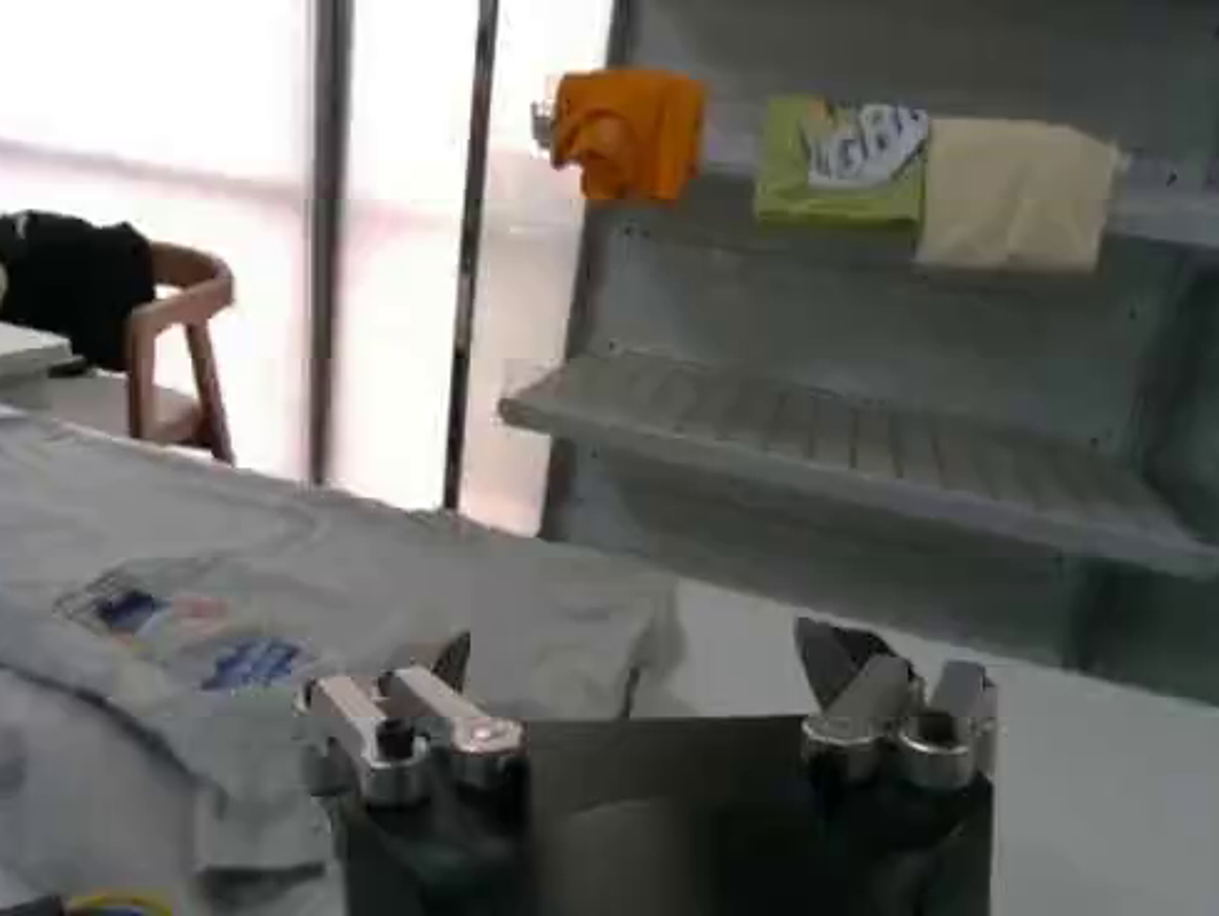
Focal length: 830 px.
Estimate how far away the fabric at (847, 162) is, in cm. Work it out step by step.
Physical size ≈ 18.2 cm
Edge pixels: (760, 157), (924, 168)
Size in pixels = √((924 - 760)² + (168 - 157)²) = 164 px
Distance from the camera = focal length × physical size / size in pixels = 830 × 18.2 / 164 = 92.1 cm
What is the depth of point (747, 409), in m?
1.226
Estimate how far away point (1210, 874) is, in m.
0.358
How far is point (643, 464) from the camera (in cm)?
147.1
